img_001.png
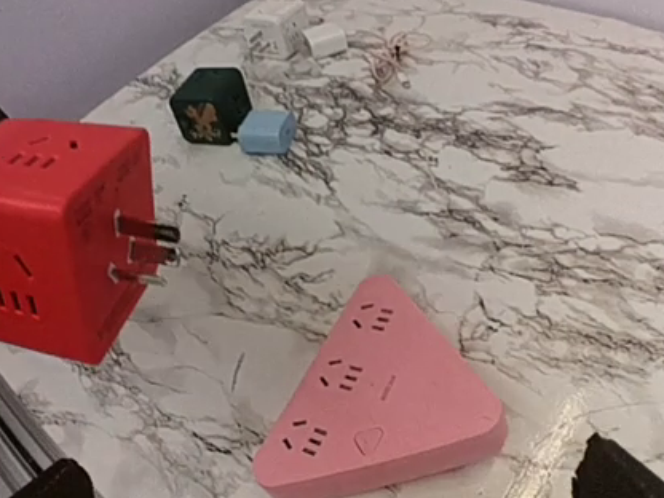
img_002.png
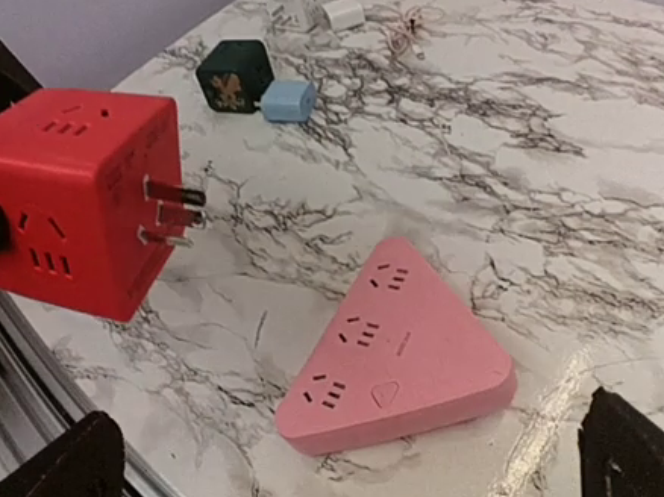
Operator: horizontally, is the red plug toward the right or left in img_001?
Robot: Left
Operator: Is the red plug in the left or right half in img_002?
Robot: Left
